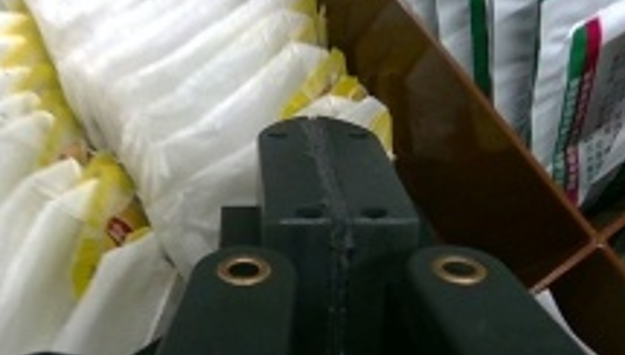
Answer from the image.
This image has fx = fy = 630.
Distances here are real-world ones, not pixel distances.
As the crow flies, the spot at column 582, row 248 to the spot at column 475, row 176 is 2.7 cm.
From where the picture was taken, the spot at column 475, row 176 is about 13.7 cm away.
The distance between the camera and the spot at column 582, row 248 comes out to 11.9 cm.
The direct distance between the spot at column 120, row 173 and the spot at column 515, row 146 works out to 8.0 cm.
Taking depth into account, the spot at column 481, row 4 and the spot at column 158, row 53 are 7.2 cm apart.
